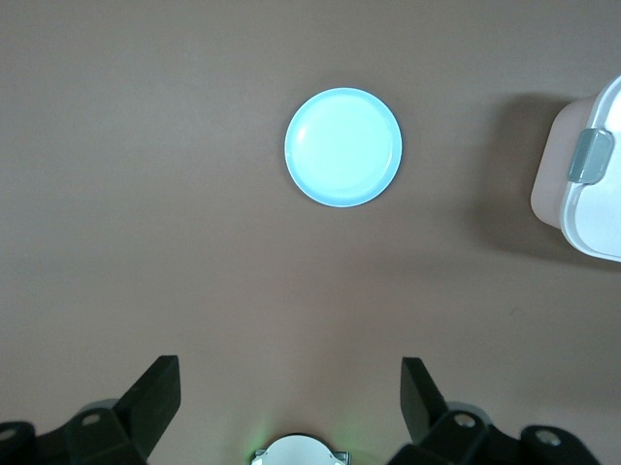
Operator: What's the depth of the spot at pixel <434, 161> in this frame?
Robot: Estimated at 61.1 centimeters.
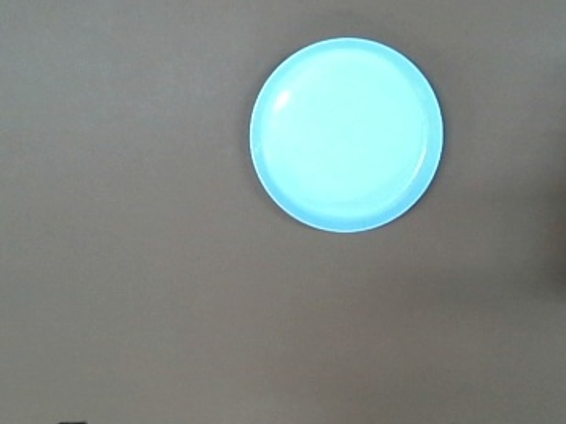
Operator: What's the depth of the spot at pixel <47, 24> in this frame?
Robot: Estimated at 61.0 centimeters.
